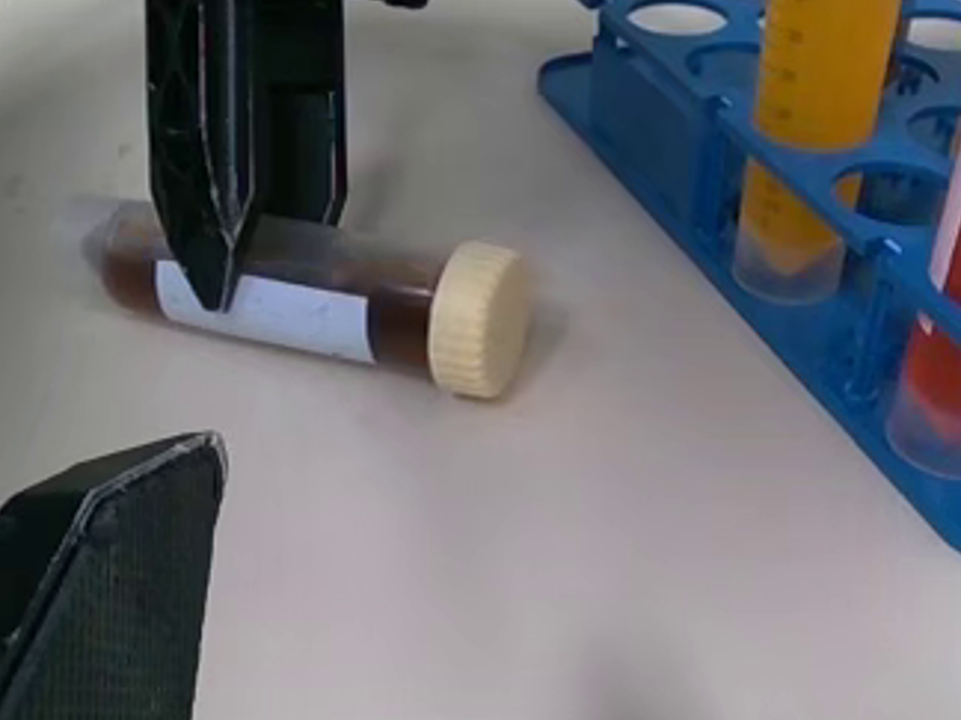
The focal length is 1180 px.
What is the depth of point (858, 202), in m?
0.27
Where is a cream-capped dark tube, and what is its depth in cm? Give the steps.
Position in the image: (339, 294)
Endpoints: (106, 227), (526, 333)
Size in the image = sqrt((526 - 106)^2 + (333 - 227)^2) = 433 px
Real size ≈ 10.3 cm
Depth = focal length * real size / size in the image = 1180 * 10.3 / 433 = 28.1 cm
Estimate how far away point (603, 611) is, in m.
0.22
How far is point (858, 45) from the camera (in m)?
0.25
